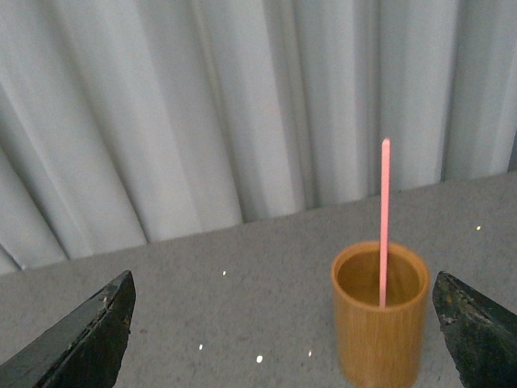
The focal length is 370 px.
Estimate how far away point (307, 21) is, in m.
0.517
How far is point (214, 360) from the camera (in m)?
0.419
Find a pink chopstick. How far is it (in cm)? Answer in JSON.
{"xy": [386, 148], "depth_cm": 32.9}
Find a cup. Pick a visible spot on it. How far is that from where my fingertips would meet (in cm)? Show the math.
Where the fingertips would meet: at (275, 280), depth ≈ 10.0 cm
Cup: at (379, 338), depth ≈ 30.1 cm
Ahead = object depth - fingertip depth = 30.1 - 10.0 = 20.1 cm
Right of the fingertips ≈ 10.2 cm
Down from the fingertips ≈ 9.4 cm
Distance = sqrt(ahead^2 + right^2 + down^2) = sqrt(20.1^2 + 10.2^2 + 9.4^2) = 24.4 cm
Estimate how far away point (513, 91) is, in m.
0.545
